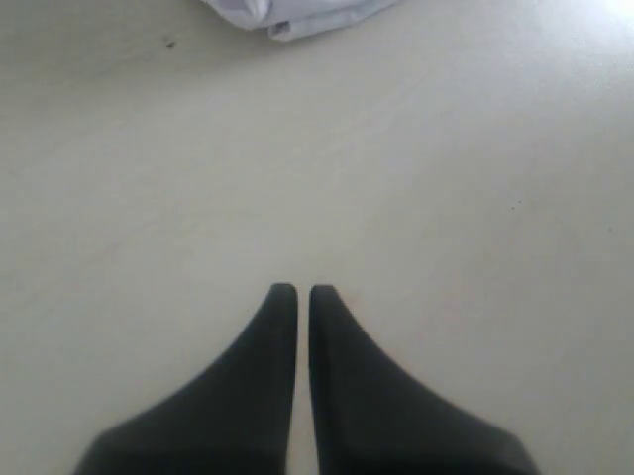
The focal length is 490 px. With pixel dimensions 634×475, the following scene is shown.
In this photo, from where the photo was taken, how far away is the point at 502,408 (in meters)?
0.230

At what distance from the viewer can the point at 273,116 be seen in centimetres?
20.3

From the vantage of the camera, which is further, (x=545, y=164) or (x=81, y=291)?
(x=545, y=164)

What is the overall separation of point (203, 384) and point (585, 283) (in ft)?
0.814

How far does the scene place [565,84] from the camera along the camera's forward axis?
281 millimetres

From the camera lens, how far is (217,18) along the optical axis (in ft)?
0.655

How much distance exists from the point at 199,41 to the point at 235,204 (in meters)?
0.067

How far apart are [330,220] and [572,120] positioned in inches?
6.56

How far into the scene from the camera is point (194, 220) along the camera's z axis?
7.25 inches

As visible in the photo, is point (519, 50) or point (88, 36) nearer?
point (88, 36)

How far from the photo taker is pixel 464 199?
238 millimetres

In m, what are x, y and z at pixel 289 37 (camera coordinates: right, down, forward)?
(-0.011, -0.077, 0.212)

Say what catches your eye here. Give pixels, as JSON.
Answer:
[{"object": "shirt", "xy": [296, 15]}]

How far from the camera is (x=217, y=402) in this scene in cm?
7.4

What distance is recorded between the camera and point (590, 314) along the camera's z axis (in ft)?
0.863

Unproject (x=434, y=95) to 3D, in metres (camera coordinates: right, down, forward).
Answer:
(0.058, -0.059, 0.240)

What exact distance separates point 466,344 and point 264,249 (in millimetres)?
106

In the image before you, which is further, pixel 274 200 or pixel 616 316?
pixel 616 316
